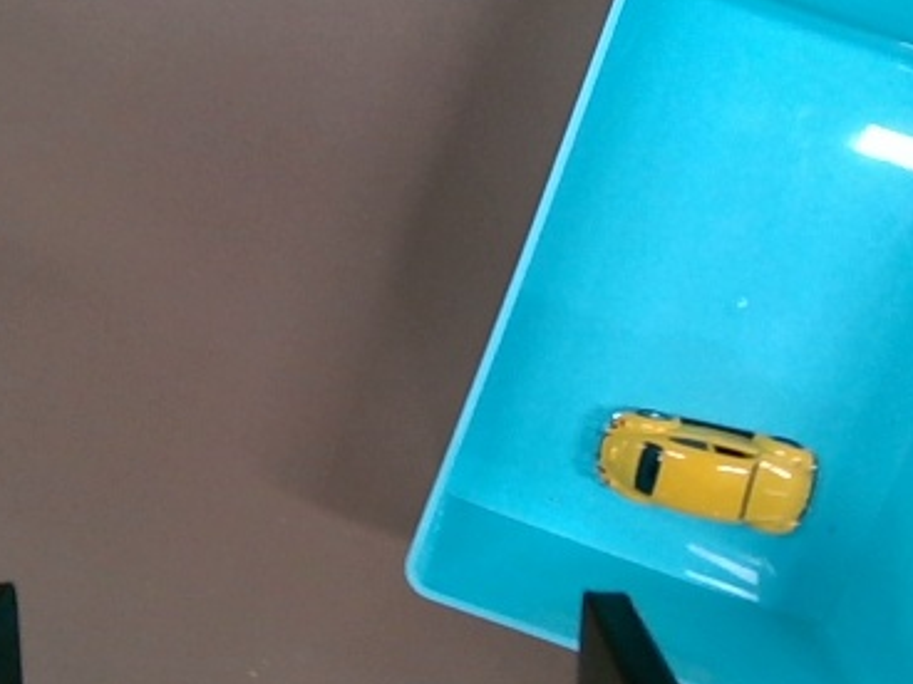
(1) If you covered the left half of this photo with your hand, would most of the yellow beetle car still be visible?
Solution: yes
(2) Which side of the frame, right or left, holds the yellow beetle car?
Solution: right
